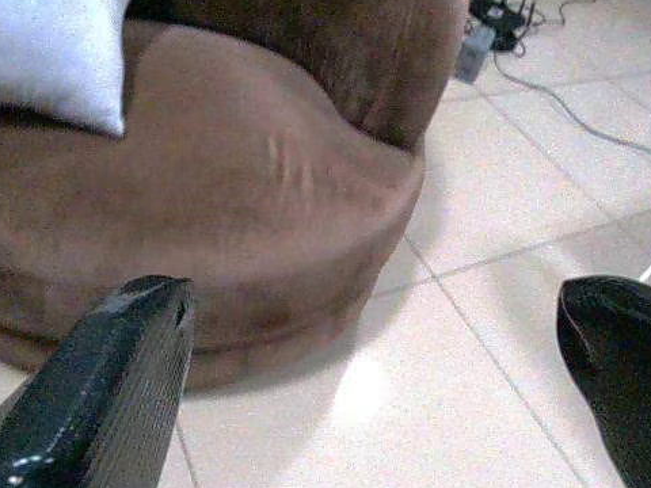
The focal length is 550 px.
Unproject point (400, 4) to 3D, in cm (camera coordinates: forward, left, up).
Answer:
(64.4, -8.7, 27.8)

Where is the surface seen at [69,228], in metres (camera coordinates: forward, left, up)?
(0.553, 0.254, 0.015)

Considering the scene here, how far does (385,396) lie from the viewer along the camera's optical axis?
86.9 cm

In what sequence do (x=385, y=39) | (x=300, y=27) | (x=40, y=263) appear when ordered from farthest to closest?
(x=300, y=27), (x=385, y=39), (x=40, y=263)

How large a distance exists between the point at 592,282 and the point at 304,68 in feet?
2.547

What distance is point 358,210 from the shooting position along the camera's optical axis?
2.145 feet

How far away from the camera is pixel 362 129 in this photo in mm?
735

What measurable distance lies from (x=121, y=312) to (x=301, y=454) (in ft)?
2.499

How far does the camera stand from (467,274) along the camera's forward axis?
3.527 feet

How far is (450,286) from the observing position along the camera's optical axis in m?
1.047

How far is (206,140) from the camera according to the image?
25.17 inches

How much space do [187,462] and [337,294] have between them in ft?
1.036

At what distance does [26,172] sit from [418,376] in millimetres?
635

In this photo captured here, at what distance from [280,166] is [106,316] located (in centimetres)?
57.8

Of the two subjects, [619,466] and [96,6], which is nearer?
[619,466]

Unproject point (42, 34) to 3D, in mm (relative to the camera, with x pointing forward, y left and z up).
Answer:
(559, 283, 209)

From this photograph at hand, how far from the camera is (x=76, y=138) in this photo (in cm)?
59.8

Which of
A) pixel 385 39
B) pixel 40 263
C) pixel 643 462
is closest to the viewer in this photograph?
pixel 643 462

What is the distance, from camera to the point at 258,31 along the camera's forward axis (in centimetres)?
85.6

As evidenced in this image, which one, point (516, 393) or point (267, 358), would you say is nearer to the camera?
point (267, 358)

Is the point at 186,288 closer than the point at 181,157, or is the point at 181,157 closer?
the point at 186,288

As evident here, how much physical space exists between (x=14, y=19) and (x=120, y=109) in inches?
4.90

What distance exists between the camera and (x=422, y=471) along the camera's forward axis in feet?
2.615
